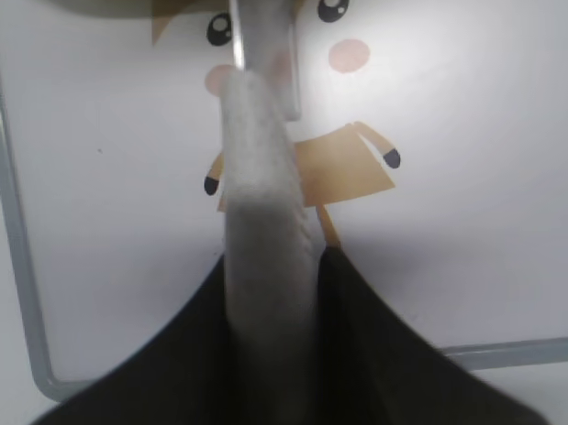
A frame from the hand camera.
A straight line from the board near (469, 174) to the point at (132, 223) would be 116 millimeters long.
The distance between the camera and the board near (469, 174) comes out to 140 millimeters.
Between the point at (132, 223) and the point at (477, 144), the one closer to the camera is the point at (477, 144).
